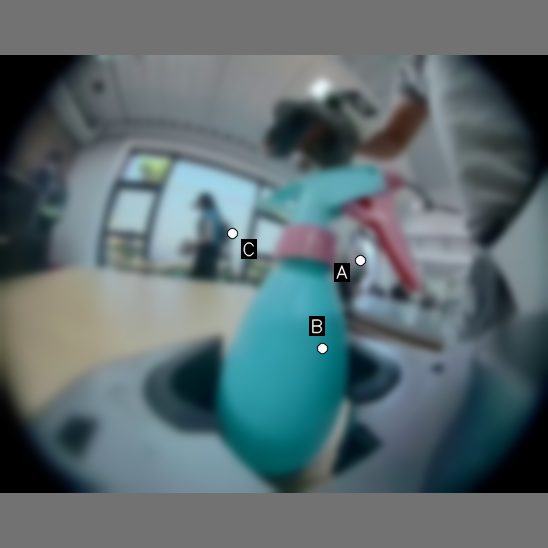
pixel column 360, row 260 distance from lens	10.8 feet
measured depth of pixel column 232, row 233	7.3 feet
